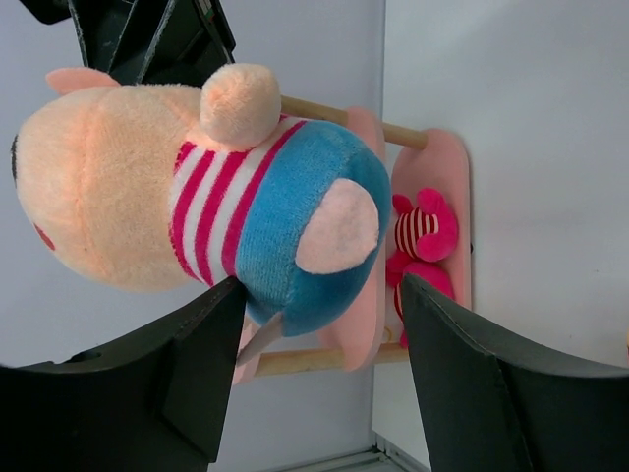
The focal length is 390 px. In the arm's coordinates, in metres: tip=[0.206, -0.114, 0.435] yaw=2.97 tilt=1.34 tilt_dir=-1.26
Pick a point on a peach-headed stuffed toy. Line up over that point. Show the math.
Peach-headed stuffed toy: pixel (155, 187)
Spot straight below the gripper: right of the picture
Offset right in the picture ≈ -0.011 m
Offset up in the picture ≈ 0.036 m
Picture right, in the arm's axes = (cos(yaw), sin(yaw)) = (cos(2.97), sin(2.97)) = (-0.985, 0.171)
Picture up, in the arm's axes = (-sin(yaw), cos(yaw)) = (-0.171, -0.985)
Move = offset right × picture right + offset up × picture up = -0.011 × (-0.985, 0.171) + 0.036 × (-0.171, -0.985) = (0.005, -0.037) m
Goal = tip + move = (0.206, -0.114) + (0.005, -0.037) = (0.211, -0.151) m
Distance to move = √(0.005² + (-0.037)²) = 0.037 m
Already lined up (within 0.02 m)? 0.037 ≥ 0.02, so no
